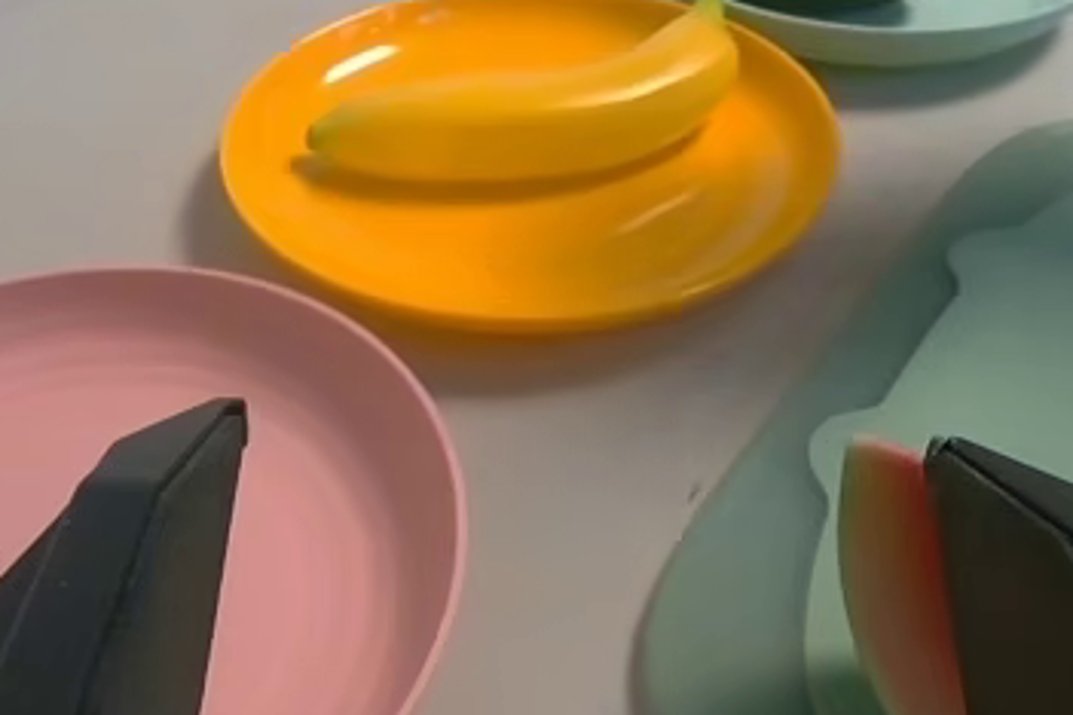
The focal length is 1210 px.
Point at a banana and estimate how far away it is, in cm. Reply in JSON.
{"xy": [591, 117], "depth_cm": 38.5}
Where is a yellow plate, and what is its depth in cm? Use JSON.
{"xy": [619, 249], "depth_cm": 36.9}
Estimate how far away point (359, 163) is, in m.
0.40
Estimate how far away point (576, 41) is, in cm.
45.7
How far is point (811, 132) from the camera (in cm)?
40.0
